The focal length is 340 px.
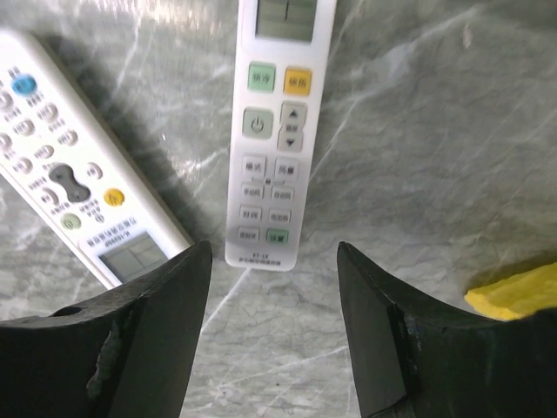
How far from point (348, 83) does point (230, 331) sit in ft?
0.520

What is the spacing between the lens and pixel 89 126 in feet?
0.448

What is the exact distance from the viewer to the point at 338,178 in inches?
6.73

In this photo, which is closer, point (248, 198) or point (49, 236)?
point (248, 198)

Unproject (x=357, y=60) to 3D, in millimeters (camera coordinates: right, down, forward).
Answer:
(31, -64, 148)

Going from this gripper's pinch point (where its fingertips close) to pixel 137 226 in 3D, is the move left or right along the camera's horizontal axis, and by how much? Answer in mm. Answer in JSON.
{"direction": "left", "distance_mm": 61}

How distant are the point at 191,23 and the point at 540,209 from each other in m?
0.195

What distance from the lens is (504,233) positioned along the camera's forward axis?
18.7 centimetres

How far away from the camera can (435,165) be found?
0.555ft

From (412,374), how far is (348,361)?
17.9 centimetres

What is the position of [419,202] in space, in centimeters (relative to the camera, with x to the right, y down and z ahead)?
(7.0, -0.2, 17.8)

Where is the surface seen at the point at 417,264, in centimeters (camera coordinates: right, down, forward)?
(7.5, 3.2, 19.4)

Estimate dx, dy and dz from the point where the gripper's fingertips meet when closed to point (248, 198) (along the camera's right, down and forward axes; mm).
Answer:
(-10, -22, -9)

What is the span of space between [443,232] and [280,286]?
9.5 centimetres

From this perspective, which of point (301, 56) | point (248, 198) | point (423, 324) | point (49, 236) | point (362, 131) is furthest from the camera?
point (49, 236)

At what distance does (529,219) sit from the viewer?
0.183 m

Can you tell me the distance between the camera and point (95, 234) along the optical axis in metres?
0.156

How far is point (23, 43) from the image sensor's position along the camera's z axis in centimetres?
12.4

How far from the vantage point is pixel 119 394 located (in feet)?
0.230

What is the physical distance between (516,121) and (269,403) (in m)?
0.232

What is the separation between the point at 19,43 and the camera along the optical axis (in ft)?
0.405

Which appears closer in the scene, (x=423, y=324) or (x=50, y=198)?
(x=423, y=324)

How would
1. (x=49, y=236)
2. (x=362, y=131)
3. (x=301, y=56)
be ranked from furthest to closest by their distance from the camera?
1. (x=49, y=236)
2. (x=362, y=131)
3. (x=301, y=56)

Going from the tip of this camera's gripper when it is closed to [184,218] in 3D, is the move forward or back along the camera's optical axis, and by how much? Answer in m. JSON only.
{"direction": "forward", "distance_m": 0.030}

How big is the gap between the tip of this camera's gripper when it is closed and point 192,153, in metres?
0.061

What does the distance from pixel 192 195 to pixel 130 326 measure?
106 millimetres

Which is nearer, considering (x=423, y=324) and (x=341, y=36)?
(x=423, y=324)
